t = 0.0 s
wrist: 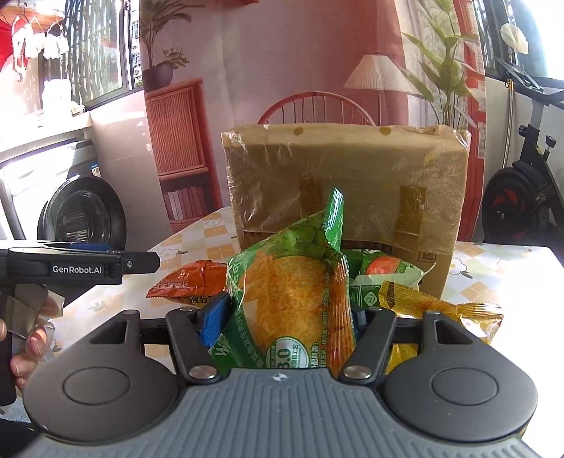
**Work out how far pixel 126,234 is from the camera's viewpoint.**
Around 113.7cm.

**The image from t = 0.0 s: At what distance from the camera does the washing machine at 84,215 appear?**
Around 105.4cm.

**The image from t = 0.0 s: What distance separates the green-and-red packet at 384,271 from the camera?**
Around 19.6cm.

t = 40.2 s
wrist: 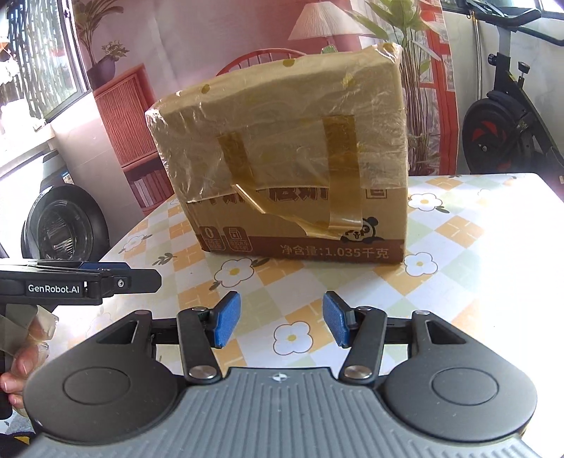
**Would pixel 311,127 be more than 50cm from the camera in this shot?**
No.

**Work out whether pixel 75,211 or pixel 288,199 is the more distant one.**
Pixel 75,211.

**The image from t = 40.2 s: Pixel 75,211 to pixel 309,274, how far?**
Around 119.7cm.

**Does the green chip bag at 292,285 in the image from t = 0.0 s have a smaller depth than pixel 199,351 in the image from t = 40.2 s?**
No.

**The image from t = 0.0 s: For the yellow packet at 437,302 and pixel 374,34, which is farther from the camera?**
Pixel 374,34.

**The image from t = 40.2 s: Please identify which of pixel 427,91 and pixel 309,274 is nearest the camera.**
Pixel 309,274.

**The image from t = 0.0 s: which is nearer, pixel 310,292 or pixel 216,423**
Pixel 216,423.

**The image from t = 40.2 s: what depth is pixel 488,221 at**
Around 28.2cm.

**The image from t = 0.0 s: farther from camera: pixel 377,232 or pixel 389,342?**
Pixel 377,232.

